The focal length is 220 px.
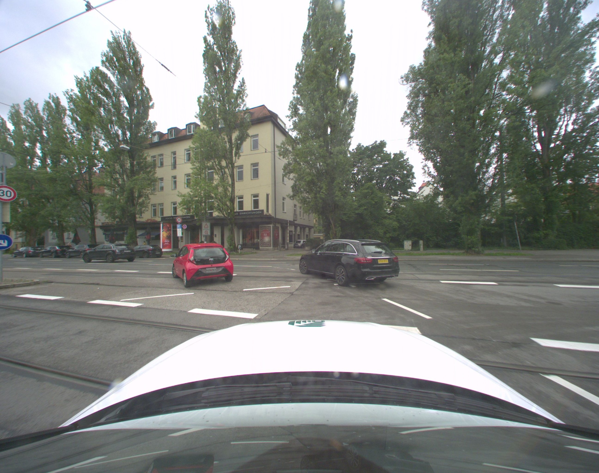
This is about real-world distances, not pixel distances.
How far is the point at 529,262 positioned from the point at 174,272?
19.3 m

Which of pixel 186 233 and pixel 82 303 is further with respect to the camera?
pixel 186 233

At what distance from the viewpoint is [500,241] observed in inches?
904

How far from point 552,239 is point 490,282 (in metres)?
21.5

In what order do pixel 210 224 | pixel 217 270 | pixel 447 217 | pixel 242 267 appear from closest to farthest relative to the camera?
pixel 217 270 < pixel 242 267 < pixel 447 217 < pixel 210 224

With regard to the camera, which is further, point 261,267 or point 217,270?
point 261,267

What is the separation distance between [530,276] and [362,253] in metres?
6.74

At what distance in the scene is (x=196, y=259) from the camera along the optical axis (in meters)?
7.38

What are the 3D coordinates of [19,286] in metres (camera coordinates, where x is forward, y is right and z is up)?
(8.40, -10.66, -1.90)

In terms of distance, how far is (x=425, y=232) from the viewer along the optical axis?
24.6 meters

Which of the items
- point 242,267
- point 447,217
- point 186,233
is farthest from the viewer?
point 186,233

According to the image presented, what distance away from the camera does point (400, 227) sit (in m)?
26.4

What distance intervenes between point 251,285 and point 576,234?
31.9m

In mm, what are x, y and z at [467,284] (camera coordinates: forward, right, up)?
(7062, 5154, -1533)

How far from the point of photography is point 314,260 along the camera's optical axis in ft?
29.2

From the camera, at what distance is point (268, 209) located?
99.3ft

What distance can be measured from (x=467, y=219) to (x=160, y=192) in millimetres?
42650

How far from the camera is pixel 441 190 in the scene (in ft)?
80.0

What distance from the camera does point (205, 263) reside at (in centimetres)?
743

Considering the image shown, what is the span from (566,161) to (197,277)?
31.0 meters

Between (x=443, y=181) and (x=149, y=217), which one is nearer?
(x=443, y=181)

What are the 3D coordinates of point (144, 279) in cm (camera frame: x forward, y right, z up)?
(932, -663, -183)

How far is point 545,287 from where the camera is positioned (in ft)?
21.2
